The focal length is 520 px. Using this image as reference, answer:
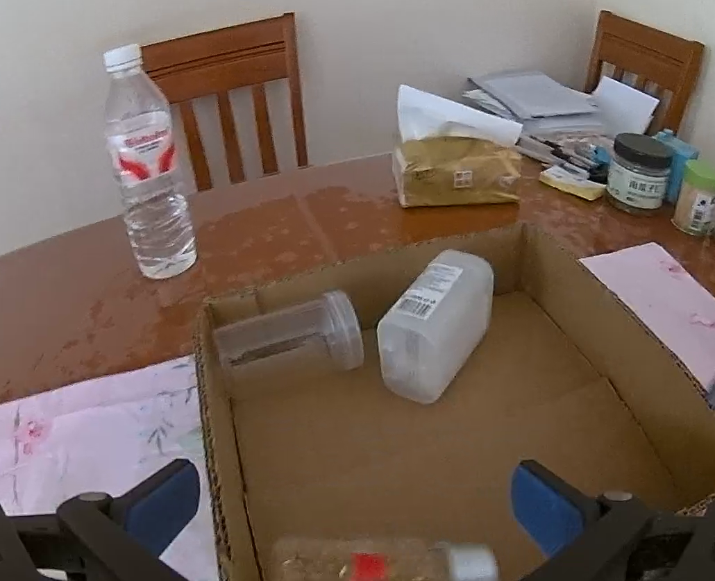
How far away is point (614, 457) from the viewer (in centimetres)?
26.9

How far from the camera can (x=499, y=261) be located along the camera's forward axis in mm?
381

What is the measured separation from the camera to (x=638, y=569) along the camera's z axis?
0.08 meters

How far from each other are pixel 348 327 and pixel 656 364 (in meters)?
0.19

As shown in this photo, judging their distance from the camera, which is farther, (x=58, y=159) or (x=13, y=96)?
(x=58, y=159)

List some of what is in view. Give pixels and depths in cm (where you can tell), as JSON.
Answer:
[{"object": "capsule bottle", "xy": [383, 572]}, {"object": "box", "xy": [626, 322], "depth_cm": 28.4}]

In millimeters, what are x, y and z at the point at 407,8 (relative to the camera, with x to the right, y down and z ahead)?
(124, -716, 1166)

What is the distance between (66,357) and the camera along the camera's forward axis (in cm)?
39.4

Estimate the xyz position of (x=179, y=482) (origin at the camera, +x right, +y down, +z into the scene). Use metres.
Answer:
(-0.047, 0.049, 0.122)

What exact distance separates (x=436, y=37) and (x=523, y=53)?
291 millimetres

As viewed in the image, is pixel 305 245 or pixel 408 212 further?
pixel 408 212

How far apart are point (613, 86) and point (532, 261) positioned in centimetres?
116.0

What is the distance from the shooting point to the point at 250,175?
1.22m

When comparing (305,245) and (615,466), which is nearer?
(615,466)

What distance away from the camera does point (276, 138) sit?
120.2cm

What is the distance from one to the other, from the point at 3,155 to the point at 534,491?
51.60 inches

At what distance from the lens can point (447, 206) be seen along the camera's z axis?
0.55 metres

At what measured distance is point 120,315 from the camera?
0.43 meters
